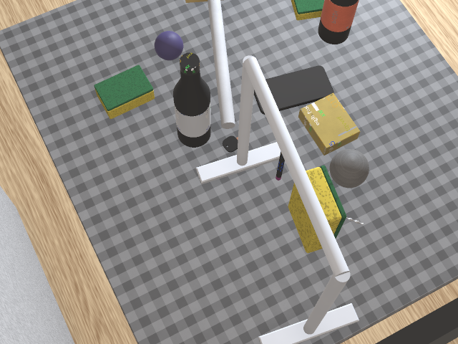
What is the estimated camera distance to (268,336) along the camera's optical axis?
1.081 meters

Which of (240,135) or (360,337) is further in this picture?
(360,337)

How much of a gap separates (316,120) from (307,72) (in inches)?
4.47

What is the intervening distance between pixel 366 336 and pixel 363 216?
0.774m

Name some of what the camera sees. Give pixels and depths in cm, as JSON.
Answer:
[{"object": "ball", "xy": [349, 168], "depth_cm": 114.4}]

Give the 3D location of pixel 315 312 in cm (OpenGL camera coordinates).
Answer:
(12.0, -19.5, -96.3)

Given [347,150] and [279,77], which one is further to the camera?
[279,77]

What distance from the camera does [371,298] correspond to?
1120mm

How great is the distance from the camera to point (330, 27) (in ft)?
4.186

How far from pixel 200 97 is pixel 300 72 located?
27.3cm

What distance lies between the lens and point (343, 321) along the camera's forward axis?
1093 millimetres

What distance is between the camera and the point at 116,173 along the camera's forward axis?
1203mm

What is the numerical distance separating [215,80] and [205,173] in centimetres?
19.5

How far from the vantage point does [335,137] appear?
47.44 inches

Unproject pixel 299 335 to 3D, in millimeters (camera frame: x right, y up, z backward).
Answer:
(110, -256, -1082)

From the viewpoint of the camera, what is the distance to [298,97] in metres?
1.262

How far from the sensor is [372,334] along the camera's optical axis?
1.850m

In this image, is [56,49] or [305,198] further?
[56,49]
